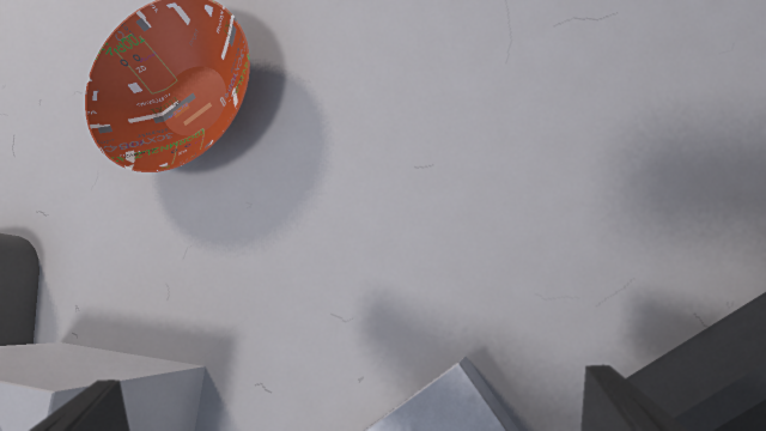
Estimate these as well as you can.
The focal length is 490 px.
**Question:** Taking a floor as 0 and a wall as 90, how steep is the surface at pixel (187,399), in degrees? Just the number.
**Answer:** 90

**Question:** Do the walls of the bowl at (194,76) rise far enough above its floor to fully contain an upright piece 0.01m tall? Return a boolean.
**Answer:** True

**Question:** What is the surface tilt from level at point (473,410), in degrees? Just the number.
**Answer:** 0

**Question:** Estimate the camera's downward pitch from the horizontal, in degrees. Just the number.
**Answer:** 72

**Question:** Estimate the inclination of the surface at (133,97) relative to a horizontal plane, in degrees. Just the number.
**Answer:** 40

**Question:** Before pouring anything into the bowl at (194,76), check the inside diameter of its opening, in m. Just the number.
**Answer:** 0.09

